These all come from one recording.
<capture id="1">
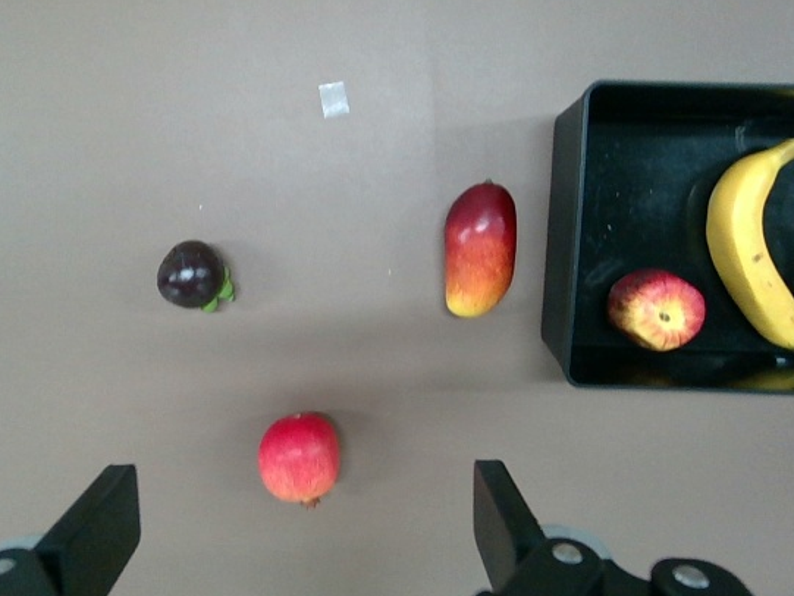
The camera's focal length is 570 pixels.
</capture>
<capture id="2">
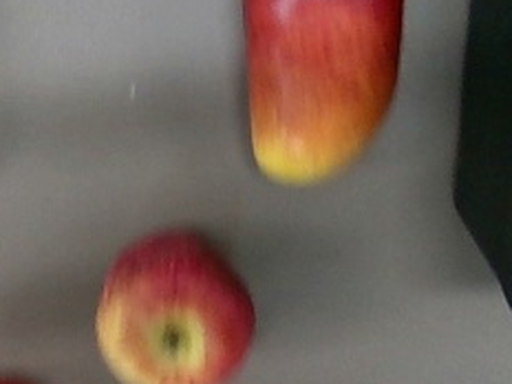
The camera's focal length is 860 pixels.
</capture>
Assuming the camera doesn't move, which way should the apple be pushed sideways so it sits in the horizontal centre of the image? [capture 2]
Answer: right
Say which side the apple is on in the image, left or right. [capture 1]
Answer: right
